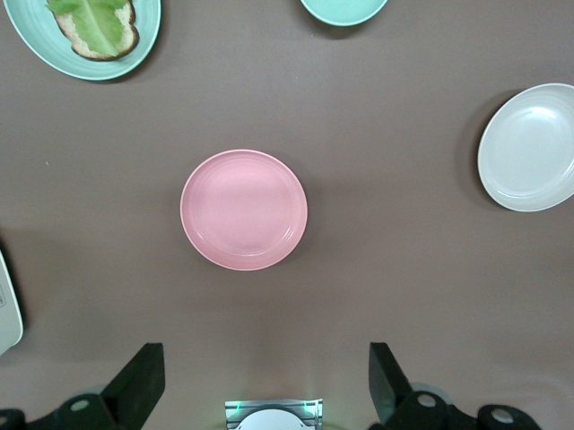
Q: What's the camera depth reading for the pink plate at <244, 210>?
(a) 67.6 inches
(b) 38.9 inches
(c) 12.9 inches
(d) 22.4 inches
A: (d) 22.4 inches
Q: How far is the spot at pixel <267, 256> from me, looking through this camera?
(a) 22.9 inches
(b) 92.4 inches
(c) 11.4 inches
(d) 46.0 inches
A: (a) 22.9 inches
Q: Which one is less deep in the scene, the beige plate at <528, 148> or the spot at pixel <172, 408>?
(a) the beige plate at <528, 148>
(b) the spot at pixel <172, 408>
A: (a) the beige plate at <528, 148>
Q: The spot at pixel <64, 124> is how far from the camera?
(a) 12.6 inches
(b) 20.4 inches
A: (b) 20.4 inches
Q: distance from camera to the spot at pixel <513, 265>?
(a) 41.7 inches
(b) 14.3 inches
(c) 71.1 inches
(d) 24.5 inches
A: (d) 24.5 inches
Q: Compute the depth of the spot at pixel <540, 78> in camera coordinates.
(a) 43.2 inches
(b) 9.9 inches
(c) 20.7 inches
A: (c) 20.7 inches
Q: Distance of the spot at pixel <315, 291> from the lens?
(a) 48.2 inches
(b) 24.5 inches
A: (b) 24.5 inches
